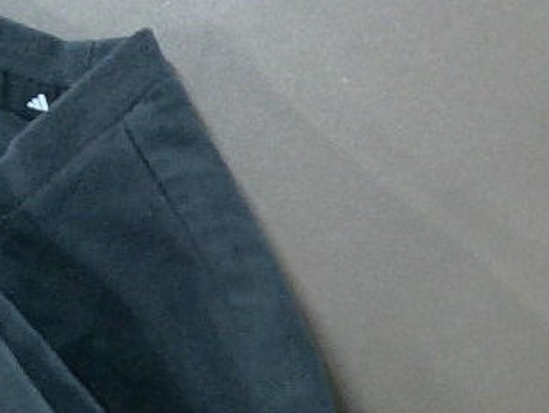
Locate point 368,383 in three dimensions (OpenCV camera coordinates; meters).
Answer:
(0.023, 0.043, 0.198)

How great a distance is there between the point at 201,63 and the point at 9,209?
63 mm

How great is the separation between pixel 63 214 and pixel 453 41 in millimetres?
107

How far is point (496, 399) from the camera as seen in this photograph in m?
0.194

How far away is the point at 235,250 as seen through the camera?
20.2cm

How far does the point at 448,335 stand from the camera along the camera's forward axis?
0.198 m

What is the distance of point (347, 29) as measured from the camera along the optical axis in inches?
8.41

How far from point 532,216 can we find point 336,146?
49mm

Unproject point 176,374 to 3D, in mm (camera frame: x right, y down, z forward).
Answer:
(-24, 42, 201)

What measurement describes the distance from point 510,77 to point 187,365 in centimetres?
10.6

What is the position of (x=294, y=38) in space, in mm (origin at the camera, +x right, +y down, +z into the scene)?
(5, -43, 215)

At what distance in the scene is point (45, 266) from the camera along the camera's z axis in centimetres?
20.8

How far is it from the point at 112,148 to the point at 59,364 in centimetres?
5.5

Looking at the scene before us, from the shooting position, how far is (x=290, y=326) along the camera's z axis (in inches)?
7.74

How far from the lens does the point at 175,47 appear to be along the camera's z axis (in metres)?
0.219

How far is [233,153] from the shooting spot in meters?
0.212

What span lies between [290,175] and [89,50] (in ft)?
0.207

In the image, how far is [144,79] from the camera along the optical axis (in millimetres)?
209
